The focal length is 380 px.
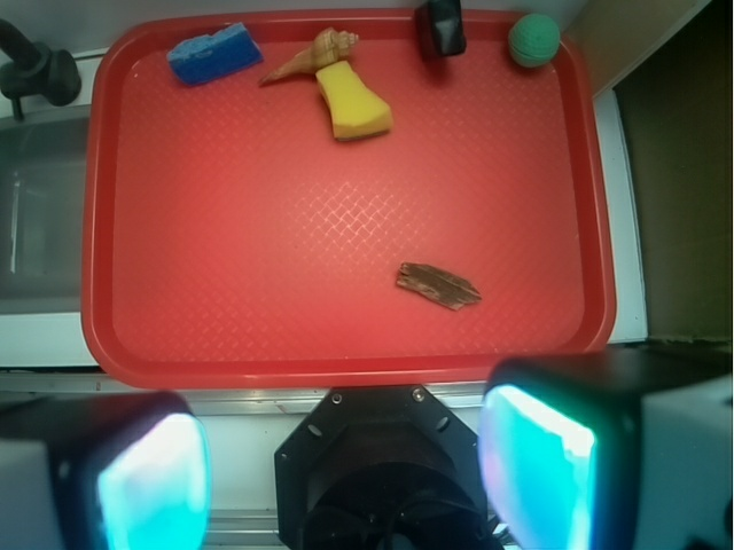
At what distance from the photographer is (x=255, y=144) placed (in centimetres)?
30.2

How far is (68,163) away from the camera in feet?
1.02

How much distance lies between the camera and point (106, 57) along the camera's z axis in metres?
0.29

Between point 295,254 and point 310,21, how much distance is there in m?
0.19

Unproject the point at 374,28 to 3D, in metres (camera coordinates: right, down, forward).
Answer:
(0.021, -0.208, 0.302)

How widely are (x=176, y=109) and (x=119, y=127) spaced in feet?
0.17

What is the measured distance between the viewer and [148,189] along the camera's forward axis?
29.8 cm

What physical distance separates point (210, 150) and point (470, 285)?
9.20 inches

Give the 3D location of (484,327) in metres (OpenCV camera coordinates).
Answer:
(0.107, 0.037, 0.295)

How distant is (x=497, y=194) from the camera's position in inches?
11.94

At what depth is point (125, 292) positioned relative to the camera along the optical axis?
0.29 metres

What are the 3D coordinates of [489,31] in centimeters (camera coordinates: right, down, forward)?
(11.8, -20.9, 30.4)

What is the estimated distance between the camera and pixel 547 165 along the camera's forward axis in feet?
1.00

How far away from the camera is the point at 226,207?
0.30 m

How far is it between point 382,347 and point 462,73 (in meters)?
0.24

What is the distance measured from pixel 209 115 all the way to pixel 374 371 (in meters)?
0.24

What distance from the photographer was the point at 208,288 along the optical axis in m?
0.29

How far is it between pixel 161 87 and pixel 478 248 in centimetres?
29.4
